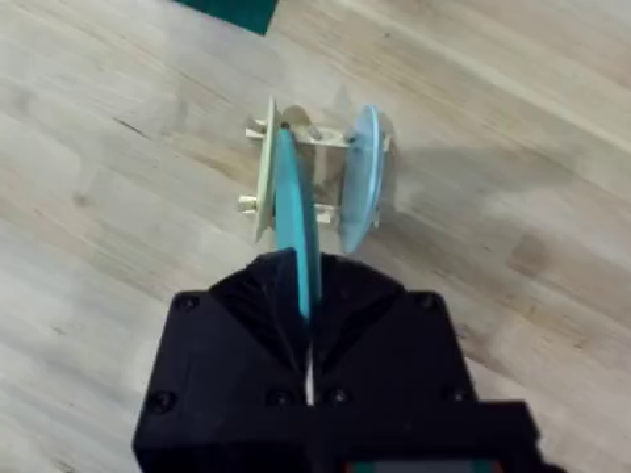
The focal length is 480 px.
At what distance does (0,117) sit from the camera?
44.5 cm

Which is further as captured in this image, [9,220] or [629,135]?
[9,220]

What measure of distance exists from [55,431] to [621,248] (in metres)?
0.565

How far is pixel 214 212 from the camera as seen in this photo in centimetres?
44.6

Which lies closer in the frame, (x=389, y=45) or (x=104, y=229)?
(x=389, y=45)

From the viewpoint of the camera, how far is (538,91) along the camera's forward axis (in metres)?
0.422

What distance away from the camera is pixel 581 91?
0.421 m

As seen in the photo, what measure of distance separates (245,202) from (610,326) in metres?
0.347

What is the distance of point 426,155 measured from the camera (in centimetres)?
43.2

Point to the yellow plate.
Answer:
[270,178]

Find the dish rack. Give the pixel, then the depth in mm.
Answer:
[327, 137], 421 mm

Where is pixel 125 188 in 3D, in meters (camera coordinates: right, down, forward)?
(-0.178, -0.045, 0.447)

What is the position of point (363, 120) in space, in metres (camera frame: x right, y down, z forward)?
(0.037, -0.089, 0.368)

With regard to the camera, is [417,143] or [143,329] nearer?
[417,143]

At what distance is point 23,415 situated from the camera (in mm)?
479

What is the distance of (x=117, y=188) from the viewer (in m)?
0.447

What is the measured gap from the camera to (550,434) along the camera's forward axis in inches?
17.88

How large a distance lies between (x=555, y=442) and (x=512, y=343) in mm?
103

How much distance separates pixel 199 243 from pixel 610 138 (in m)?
0.379
